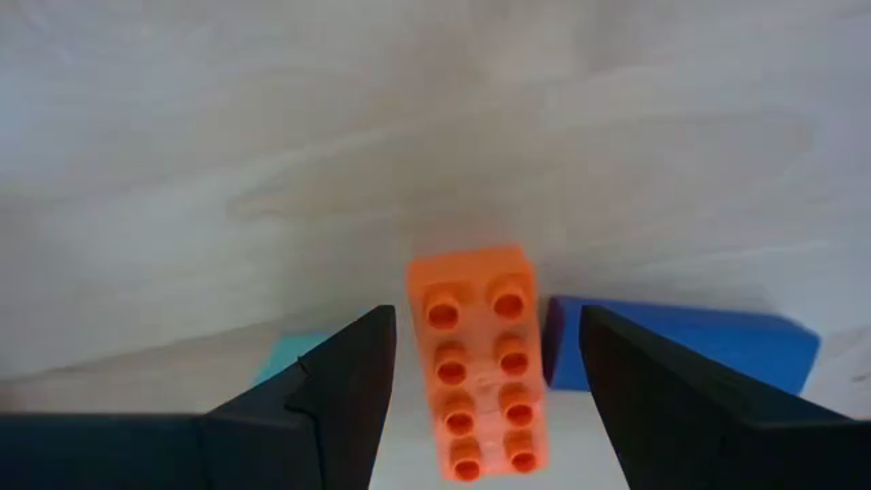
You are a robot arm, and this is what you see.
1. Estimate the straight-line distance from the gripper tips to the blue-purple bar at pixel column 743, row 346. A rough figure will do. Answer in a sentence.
The gap between the jaw tips and the blue-purple bar at pixel column 743, row 346 is about 4 in.
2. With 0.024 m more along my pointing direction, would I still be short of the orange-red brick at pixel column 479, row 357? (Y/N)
N
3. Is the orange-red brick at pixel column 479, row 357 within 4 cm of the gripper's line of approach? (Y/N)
Y
